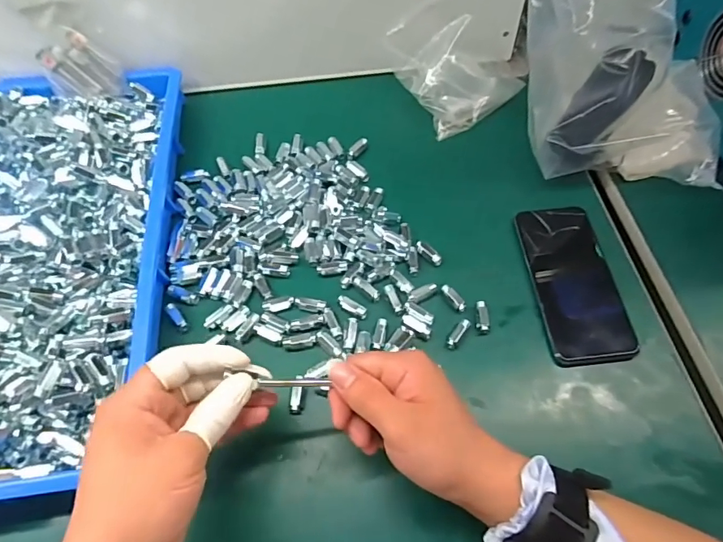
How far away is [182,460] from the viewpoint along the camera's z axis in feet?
0.87

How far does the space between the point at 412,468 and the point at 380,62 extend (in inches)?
17.28

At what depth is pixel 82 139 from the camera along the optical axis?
469 mm

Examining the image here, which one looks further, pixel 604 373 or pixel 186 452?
pixel 604 373

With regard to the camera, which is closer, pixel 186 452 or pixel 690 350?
pixel 186 452

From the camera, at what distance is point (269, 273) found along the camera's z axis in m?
0.44

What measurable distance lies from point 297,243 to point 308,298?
0.06 meters

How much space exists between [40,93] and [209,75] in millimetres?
174

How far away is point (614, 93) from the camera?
1.305ft

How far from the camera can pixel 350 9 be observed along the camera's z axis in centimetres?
51.8

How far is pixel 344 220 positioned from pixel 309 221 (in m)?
0.04

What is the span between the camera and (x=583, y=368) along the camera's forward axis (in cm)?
38.5

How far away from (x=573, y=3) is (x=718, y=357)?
32.4cm

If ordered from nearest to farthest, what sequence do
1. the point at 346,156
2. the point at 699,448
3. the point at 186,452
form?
the point at 186,452, the point at 699,448, the point at 346,156

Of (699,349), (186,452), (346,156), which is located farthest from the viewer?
(346,156)

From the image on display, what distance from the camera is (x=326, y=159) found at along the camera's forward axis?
0.50m

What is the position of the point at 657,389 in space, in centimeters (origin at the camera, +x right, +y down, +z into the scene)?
(23.9, 9.5, 37.2)

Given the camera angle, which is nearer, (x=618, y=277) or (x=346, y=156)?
(x=618, y=277)

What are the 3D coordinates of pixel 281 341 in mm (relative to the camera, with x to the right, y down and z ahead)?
(-67, 59, 405)

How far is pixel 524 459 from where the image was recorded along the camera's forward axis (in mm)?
289

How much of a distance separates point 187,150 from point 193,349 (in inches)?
13.80

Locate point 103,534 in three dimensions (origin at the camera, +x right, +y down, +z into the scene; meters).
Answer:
(-0.130, 0.133, 0.247)

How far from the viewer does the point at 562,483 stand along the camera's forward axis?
27.7 centimetres
